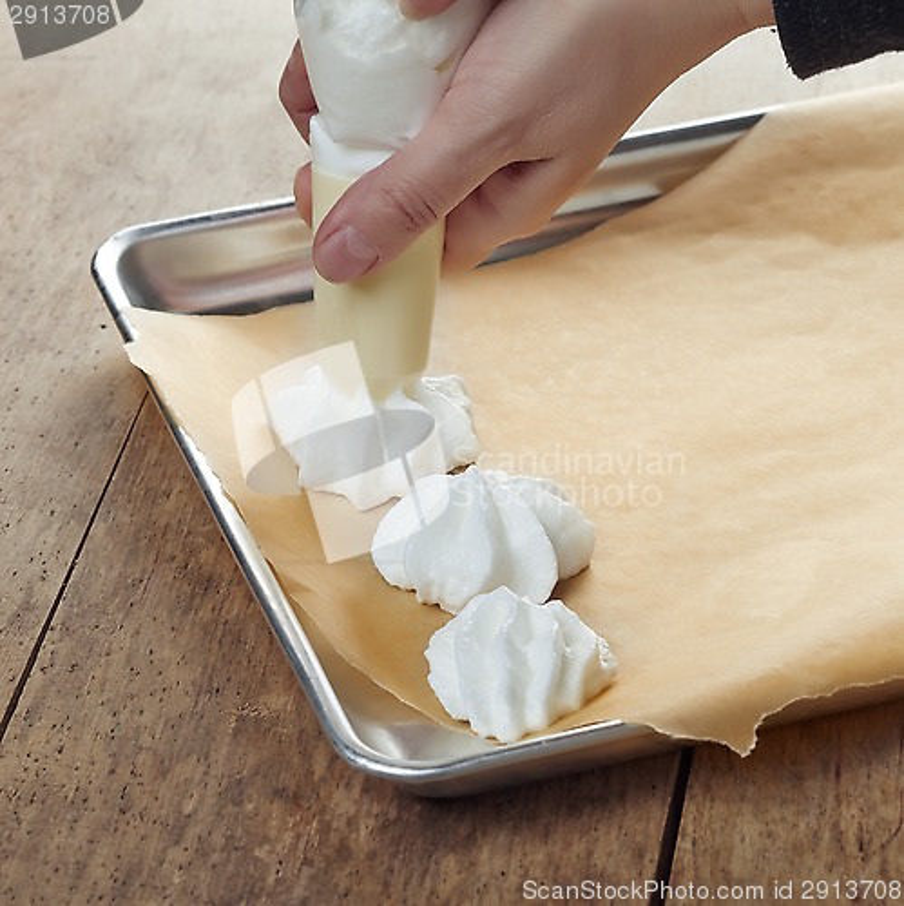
Operator: Identify the one closer to the camera: the piped meringue cookie near <482, 539> or the baking tray near <283, 274>. Answer in a sentence.
Robot: From the camera's viewpoint, the closer of the piped meringue cookie near <482, 539> and the baking tray near <283, 274> is the piped meringue cookie.
Operator: How big is the piped meringue cookie near <482, 539> along its longest side, in m? Answer in a sentence.
Robot: The estimated length of the piped meringue cookie near <482, 539> is 0.067 m.
Operator: How distant is the piped meringue cookie near <482, 539> from the baking tray near <283, 274>, in m? Reply in plain English.
Robot: Straight-line distance, the baking tray near <283, 274> to the piped meringue cookie near <482, 539>: 0.200 m.
